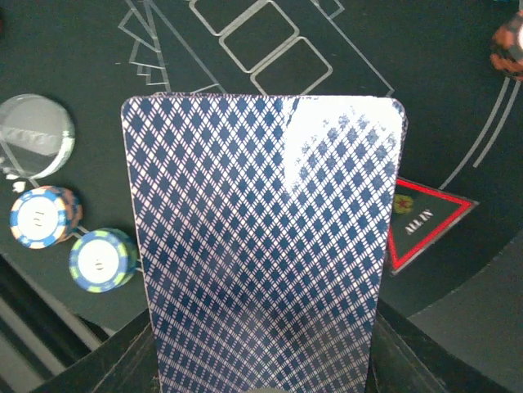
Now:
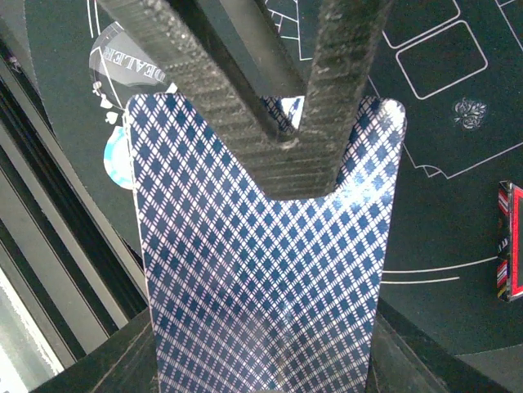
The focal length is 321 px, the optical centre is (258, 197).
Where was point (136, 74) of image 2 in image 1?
[31, 144]
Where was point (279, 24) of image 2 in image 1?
[147, 74]
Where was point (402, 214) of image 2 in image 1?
hidden
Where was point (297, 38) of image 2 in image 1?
[166, 82]
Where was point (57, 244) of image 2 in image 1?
out of view
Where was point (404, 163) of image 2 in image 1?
hidden
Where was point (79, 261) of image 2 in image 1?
[12, 324]
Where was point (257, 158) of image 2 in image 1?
moved
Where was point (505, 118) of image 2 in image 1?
hidden
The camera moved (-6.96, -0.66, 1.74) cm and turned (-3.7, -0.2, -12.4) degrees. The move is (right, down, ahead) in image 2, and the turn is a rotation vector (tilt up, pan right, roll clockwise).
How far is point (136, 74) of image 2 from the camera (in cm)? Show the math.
In image 1: (31, 144)
Lens distortion: small
With the camera's turn undone = (31, 144) rotated by (3.7, 0.2, 12.4) degrees = (48, 74)
Parallax in x = 48 - 136 = -88 px
Pixels from centre = 48 - 258 = -210 px
Depth = (focal length × move right - pixels from centre × move ahead) / parallax = (321 × (-6.96) - (-210) × 1.74) / (-88) = (-2234.16 - (-365.4)) / (-88) = -1868.76 / (-88) = 21.2 cm
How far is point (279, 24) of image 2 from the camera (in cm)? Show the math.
In image 1: (147, 74)
Lens distortion: small
With the camera's turn undone = (147, 74) rotated by (3.7, 0.2, 12.4) degrees = (177, 28)
Parallax in x = 177 - 279 = -102 px
Pixels from centre = 177 - 258 = -81 px
Depth = (focal length × move right - pixels from centre × move ahead) / parallax = (321 × (-6.96) - (-81) × 1.74) / (-102) = (-2234.16 - (-140.94)) / (-102) = -2093.22 / (-102) = 20.5 cm
